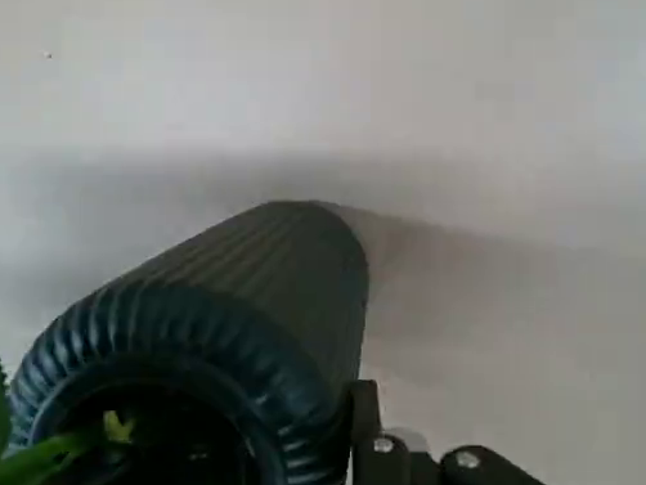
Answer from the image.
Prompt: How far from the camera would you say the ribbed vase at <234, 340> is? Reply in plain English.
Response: Relative to the camera, the ribbed vase at <234, 340> sits at a depth of 5.2 in.

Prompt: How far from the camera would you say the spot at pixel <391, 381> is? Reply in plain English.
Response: Relative to the camera, the spot at pixel <391, 381> sits at a depth of 12.6 in.

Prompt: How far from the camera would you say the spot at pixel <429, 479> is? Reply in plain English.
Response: Relative to the camera, the spot at pixel <429, 479> sits at a depth of 4.1 in.

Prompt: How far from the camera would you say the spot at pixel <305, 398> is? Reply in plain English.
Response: Relative to the camera, the spot at pixel <305, 398> sits at a depth of 5.1 in.

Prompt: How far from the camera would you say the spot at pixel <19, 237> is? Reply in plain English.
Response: Relative to the camera, the spot at pixel <19, 237> sits at a depth of 16.5 in.

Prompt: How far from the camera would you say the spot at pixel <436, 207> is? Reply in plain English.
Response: Relative to the camera, the spot at pixel <436, 207> sits at a depth of 11.4 in.

